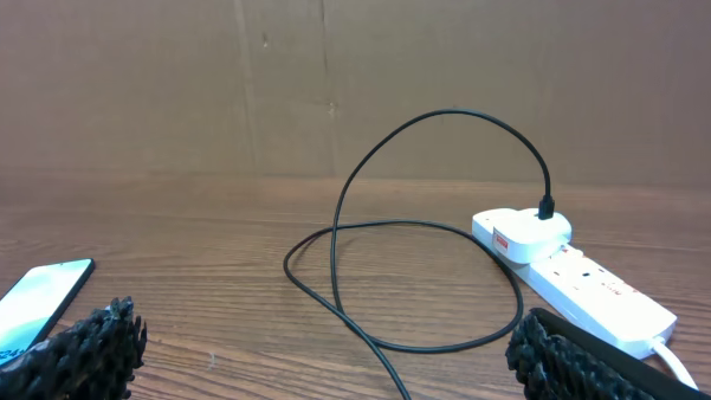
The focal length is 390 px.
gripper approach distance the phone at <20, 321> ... 214 millimeters
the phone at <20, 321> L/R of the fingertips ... Left
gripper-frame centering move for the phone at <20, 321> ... 315 millimeters to the left, 209 millimeters down
